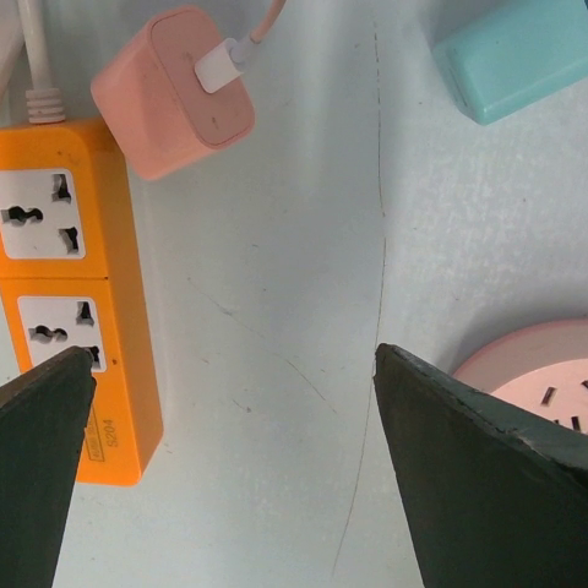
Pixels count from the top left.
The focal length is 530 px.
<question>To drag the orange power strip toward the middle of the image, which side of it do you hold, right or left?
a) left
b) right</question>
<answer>b) right</answer>
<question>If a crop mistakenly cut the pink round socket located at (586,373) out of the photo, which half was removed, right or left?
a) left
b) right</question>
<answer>b) right</answer>
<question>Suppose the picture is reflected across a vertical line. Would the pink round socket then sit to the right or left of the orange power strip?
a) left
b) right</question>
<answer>a) left</answer>
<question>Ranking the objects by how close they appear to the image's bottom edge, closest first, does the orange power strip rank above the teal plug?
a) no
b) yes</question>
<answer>b) yes</answer>
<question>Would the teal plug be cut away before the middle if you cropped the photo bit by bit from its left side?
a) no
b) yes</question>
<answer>a) no</answer>
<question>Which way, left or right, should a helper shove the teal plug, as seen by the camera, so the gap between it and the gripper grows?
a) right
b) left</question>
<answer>a) right</answer>
